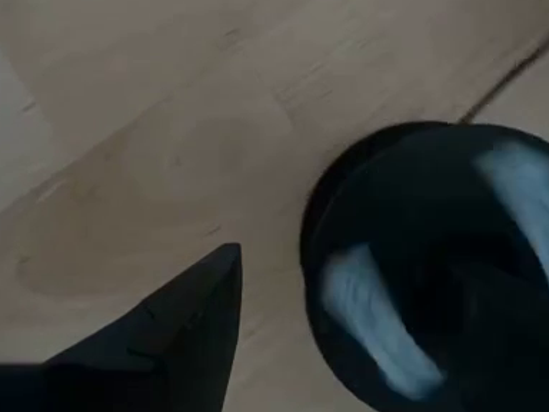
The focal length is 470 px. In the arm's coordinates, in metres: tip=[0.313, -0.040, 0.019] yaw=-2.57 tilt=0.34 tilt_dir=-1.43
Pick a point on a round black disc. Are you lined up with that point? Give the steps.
Round black disc: at (458, 272)
Spot straight below the gripper: (333, 264)
Offset right in the picture ≈ 0.018 m
Offset up in the picture ≈ 0.003 m
Picture right, in the arm's axes = (cos(yaw), sin(yaw)) = (cos(-2.57), sin(-2.57)) = (-0.841, -0.541)
Picture up, in the arm's axes = (-sin(yaw), cos(yaw)) = (0.541, -0.841)
Move = offset right × picture right + offset up × picture up = 0.018 × (-0.841, -0.541) + 0.003 × (0.541, -0.841) = (-0.014, -0.012) m
Target = tip + move = (0.313, -0.040) + (-0.014, -0.012) = (0.299, -0.052) m
Length of the move = √((-0.014)² + (-0.012)²) = 0.018 m
Lined up (within 0.02 m)? 0.018 < 0.02, so yes
